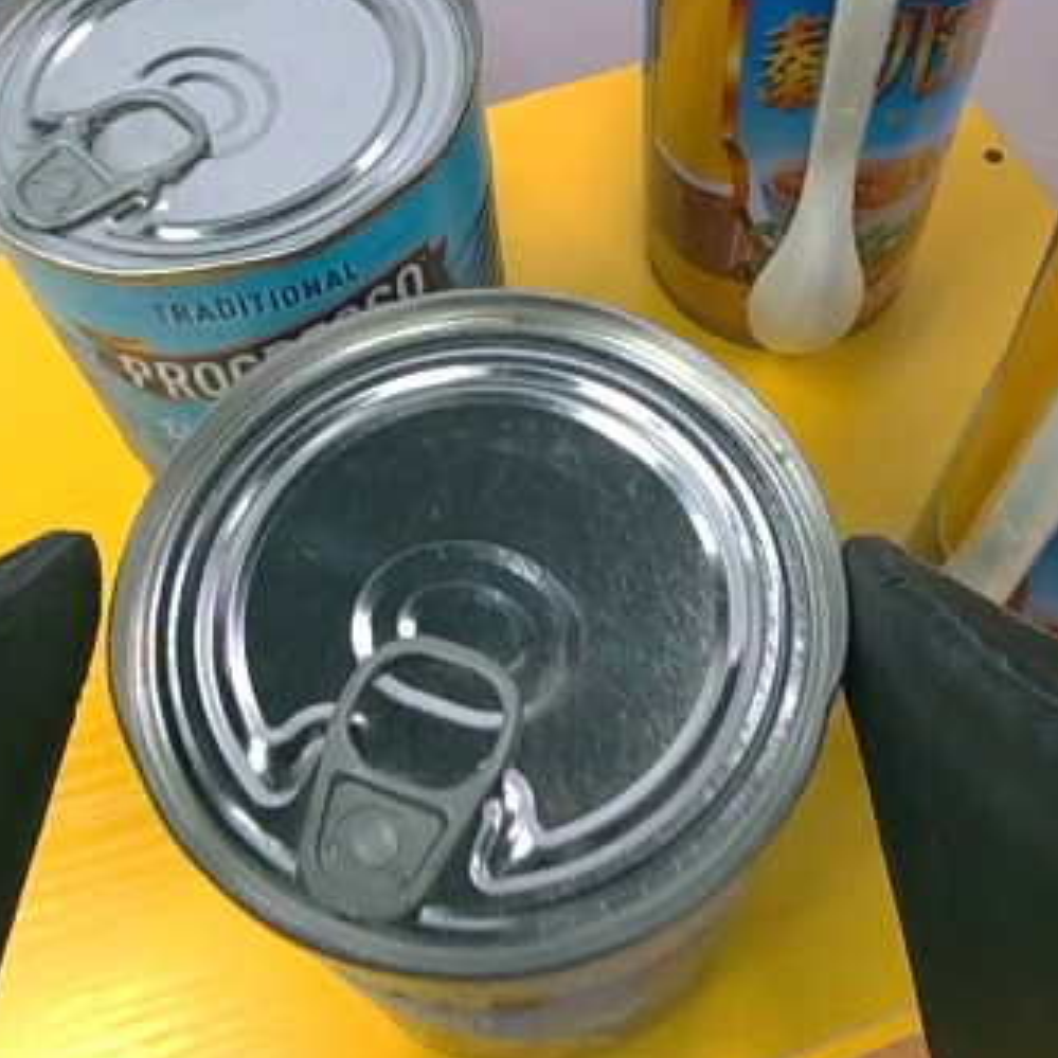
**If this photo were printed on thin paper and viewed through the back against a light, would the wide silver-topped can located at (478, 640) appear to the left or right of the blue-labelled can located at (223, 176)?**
Left

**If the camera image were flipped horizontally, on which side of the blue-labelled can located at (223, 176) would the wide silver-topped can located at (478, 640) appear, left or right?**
Left

